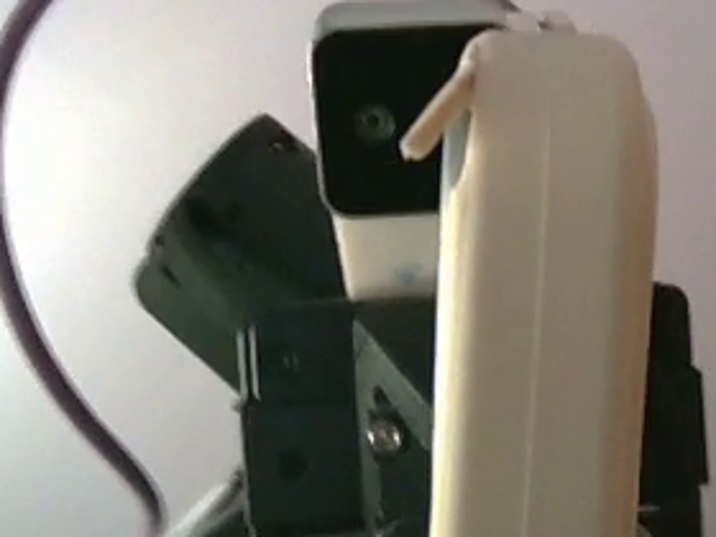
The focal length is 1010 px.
- Depth estimate for the point at column 515, row 435, please.
- Approx. 6.2cm
- Depth check: which is nearer the camera, the point at column 361, row 420 or the point at column 164, row 382?
- The point at column 361, row 420
- In this photo, does the point at column 707, row 364 lie less than 200cm from the point the shot was taken from?
- Yes
- Give the depth of the point at column 185, row 366 relative to the camera.
- Approx. 74.0cm
- The point at column 290, row 21 — depth?
- Approx. 71.2cm
